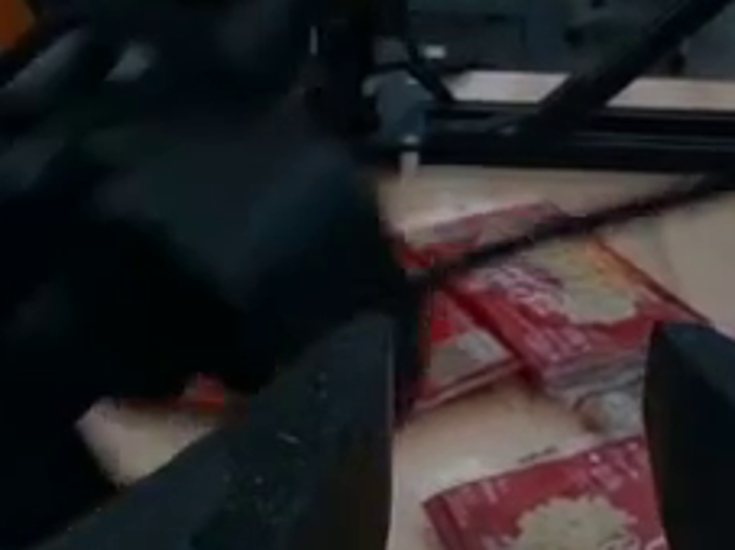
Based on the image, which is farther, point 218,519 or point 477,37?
point 477,37

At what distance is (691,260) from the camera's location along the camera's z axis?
60.5cm

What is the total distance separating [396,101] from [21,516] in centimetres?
56.2

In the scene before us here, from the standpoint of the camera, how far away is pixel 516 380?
0.505 metres

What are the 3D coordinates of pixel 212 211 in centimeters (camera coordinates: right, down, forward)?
(-2.5, -1.1, 17.5)

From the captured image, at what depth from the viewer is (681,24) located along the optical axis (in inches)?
26.00

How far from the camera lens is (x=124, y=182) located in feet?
0.601

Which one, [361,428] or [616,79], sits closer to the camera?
[361,428]

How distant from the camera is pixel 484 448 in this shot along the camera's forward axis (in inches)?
18.27

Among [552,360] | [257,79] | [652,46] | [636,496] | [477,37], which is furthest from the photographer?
[477,37]

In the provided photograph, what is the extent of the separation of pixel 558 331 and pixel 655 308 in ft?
0.189

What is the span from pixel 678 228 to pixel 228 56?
47.7cm

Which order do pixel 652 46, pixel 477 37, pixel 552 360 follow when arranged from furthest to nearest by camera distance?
1. pixel 477 37
2. pixel 652 46
3. pixel 552 360

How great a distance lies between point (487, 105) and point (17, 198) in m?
0.602

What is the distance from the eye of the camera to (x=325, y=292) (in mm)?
184

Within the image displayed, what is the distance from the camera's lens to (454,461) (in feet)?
1.496

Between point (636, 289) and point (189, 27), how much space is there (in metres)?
0.382

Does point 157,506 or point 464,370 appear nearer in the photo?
point 157,506

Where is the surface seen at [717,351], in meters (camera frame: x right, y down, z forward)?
(0.032, 0.007, 0.093)

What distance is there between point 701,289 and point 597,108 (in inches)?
7.06

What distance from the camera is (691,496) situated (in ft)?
0.299

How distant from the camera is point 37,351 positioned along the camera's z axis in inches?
7.58

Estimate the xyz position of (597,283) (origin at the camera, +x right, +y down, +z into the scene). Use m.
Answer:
(0.123, 0.004, 0.552)
